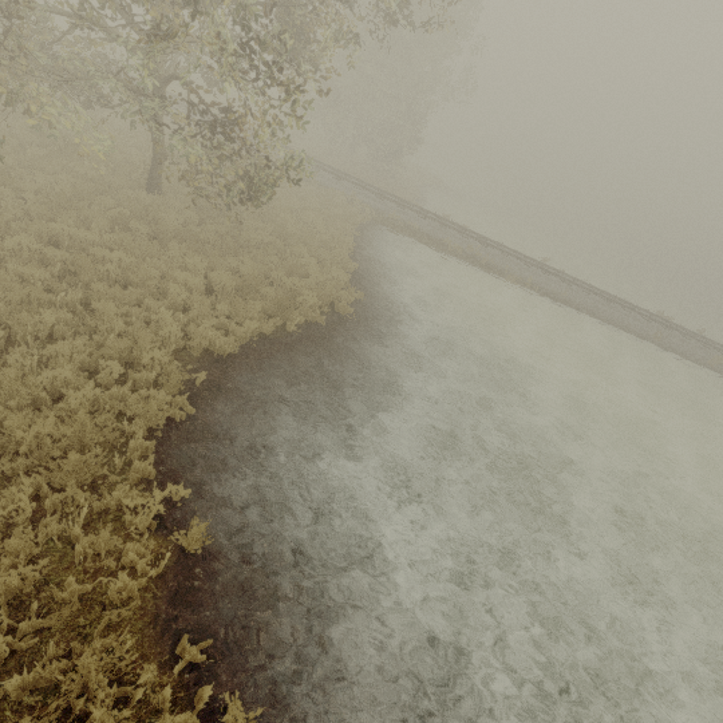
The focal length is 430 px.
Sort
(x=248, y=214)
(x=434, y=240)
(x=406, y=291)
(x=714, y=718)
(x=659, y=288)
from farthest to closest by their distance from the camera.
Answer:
(x=659, y=288)
(x=434, y=240)
(x=406, y=291)
(x=248, y=214)
(x=714, y=718)

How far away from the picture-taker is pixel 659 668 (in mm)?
7495

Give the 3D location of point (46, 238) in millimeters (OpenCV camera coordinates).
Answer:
(-7215, -2787, 9698)

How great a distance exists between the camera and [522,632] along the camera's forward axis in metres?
6.93

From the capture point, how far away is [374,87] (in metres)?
29.5

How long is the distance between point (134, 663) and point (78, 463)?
251cm

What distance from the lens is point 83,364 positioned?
7.44 m

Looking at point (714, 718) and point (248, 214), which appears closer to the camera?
point (714, 718)

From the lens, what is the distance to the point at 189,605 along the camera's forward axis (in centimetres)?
513

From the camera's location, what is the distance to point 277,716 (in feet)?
15.1

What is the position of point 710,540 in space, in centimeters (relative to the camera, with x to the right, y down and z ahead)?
(939, 484, 1166)

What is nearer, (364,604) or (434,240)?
(364,604)

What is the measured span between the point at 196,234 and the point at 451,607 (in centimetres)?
1135

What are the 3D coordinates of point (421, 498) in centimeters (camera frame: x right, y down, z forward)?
(117, 273, 841)

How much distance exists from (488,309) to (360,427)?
1288 cm

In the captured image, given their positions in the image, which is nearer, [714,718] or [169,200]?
[714,718]

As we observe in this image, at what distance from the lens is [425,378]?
40.3ft

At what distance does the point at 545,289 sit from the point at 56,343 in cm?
2478

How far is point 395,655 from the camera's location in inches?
226

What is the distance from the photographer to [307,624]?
219 inches

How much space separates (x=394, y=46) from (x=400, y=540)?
3177cm

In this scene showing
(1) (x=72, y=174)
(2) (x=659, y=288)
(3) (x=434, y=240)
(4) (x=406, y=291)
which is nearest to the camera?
(1) (x=72, y=174)

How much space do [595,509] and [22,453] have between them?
11.7m
